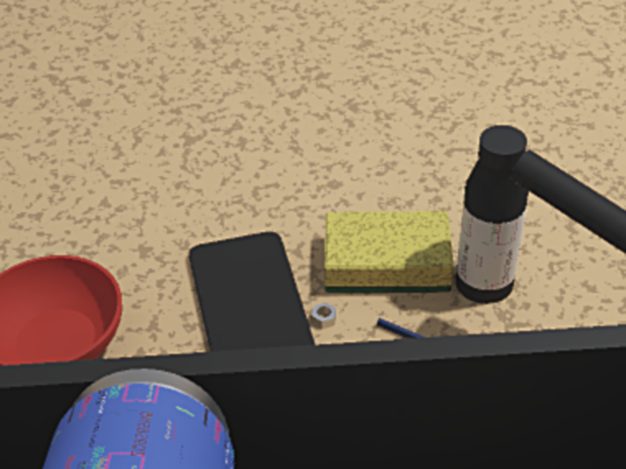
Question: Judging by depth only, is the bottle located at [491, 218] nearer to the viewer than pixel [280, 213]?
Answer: yes

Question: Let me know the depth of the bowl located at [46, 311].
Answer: ~75.6 cm

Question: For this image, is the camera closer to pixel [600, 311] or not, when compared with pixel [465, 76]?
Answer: yes

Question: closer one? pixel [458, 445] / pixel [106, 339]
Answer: pixel [458, 445]

